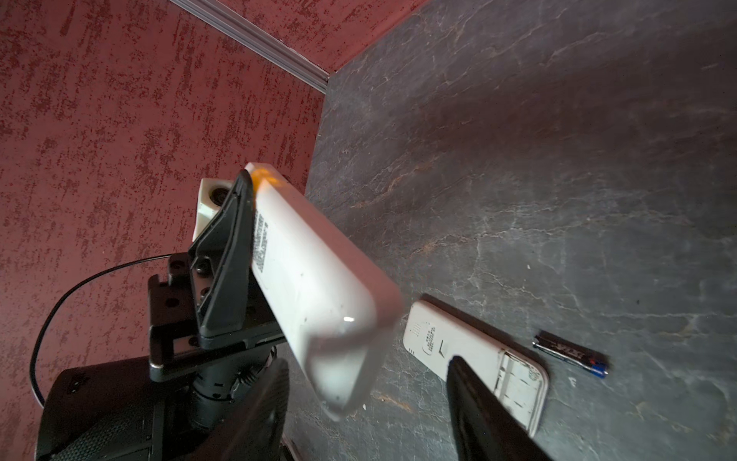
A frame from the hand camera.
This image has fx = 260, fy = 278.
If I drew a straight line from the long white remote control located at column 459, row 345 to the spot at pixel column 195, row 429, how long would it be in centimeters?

~22.4 centimetres

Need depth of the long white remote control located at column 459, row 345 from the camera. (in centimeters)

~23.8 centimetres

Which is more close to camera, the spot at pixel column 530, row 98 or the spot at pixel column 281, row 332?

The spot at pixel column 281, row 332

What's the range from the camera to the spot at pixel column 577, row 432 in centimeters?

~17.9 centimetres

